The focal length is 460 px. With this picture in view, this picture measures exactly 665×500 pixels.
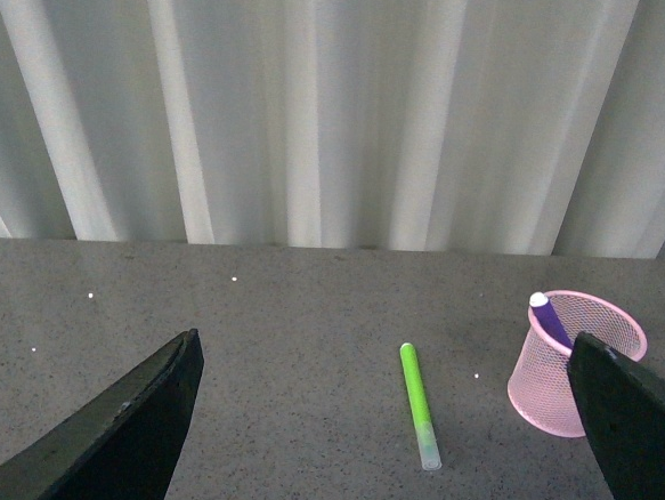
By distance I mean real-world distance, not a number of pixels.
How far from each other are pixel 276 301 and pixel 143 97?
312 millimetres

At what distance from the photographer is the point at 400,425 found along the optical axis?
15.71 inches

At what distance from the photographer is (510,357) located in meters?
0.474

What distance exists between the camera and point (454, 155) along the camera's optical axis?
578mm

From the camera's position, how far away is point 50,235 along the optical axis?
0.687 metres

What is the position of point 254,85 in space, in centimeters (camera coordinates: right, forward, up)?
(-9.7, 57.2, 20.6)

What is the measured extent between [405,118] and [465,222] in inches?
7.55

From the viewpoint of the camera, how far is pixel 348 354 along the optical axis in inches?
18.57

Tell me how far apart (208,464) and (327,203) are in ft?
1.152

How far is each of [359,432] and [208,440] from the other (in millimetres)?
129

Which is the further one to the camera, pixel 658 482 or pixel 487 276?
pixel 487 276

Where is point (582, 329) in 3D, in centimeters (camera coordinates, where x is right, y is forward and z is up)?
(23.4, 41.8, -7.4)

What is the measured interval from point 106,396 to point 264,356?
40.2 centimetres

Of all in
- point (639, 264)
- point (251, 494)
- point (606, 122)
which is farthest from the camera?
point (639, 264)

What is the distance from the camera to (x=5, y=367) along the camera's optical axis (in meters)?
0.444

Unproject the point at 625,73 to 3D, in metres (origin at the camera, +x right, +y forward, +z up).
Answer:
(0.362, 0.552, 0.218)

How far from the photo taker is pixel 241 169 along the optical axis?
2.021 feet

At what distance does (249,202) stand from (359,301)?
0.737 ft

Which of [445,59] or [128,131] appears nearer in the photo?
[445,59]

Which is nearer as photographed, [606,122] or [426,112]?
[426,112]

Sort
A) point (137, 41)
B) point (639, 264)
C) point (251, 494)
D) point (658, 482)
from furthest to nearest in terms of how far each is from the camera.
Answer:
point (639, 264)
point (137, 41)
point (251, 494)
point (658, 482)

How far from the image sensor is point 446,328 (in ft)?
1.681

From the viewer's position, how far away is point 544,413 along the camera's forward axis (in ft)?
1.286
